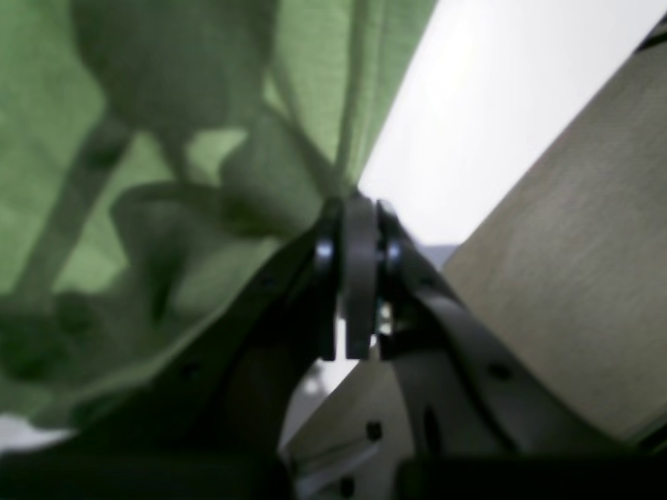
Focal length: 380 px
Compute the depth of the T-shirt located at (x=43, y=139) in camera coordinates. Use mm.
roughly 127 millimetres
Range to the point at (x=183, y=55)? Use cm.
roughly 11.5 centimetres
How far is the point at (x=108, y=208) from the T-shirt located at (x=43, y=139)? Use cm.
roughly 2.8 centimetres
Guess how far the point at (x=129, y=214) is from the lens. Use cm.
roughly 13.3 centimetres
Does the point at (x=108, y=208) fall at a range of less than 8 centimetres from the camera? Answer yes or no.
no
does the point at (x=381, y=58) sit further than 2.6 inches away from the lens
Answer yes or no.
yes
